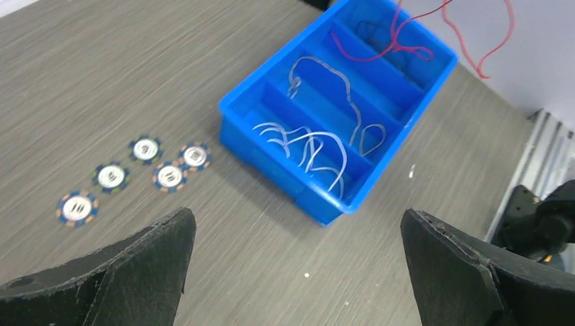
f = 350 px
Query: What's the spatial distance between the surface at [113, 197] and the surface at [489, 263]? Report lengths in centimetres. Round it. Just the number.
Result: 42
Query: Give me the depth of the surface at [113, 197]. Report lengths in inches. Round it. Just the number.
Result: 17
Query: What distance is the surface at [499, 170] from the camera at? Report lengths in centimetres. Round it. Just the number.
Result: 59
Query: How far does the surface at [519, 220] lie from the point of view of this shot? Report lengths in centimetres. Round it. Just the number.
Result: 51
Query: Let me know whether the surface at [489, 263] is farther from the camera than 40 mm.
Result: Yes.
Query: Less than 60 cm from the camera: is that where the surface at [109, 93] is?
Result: Yes.
